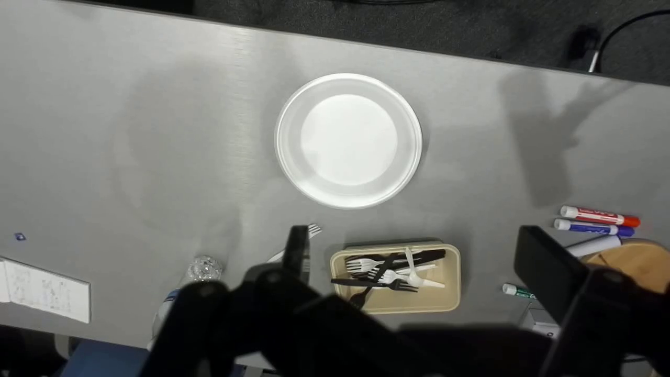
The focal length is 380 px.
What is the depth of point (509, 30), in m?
1.270
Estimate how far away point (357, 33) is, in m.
1.310
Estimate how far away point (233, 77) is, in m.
0.579
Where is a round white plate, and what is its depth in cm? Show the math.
Location: (347, 136)
Endpoints: (288, 100), (407, 182)
Apparent span = sqrt((407 - 288)**2 + (182 - 100)**2) = 145 px
True span ~ 22.7 cm
Distance from the camera = focal length * true span / apparent span = 380 * 22.7 / 145 = 59.5 cm
